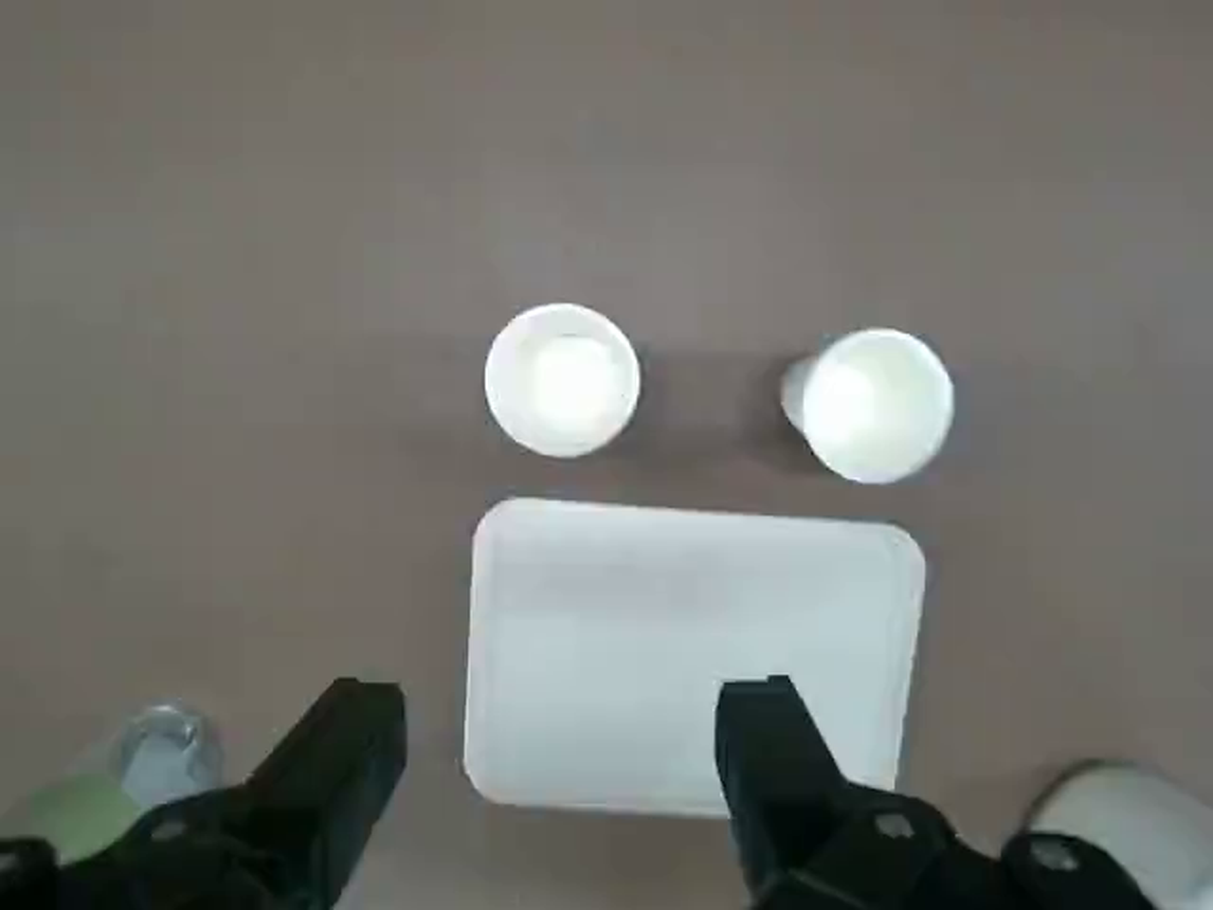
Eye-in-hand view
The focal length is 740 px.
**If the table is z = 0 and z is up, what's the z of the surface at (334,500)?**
0 mm

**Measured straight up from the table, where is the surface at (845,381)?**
73 mm

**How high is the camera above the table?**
488 mm

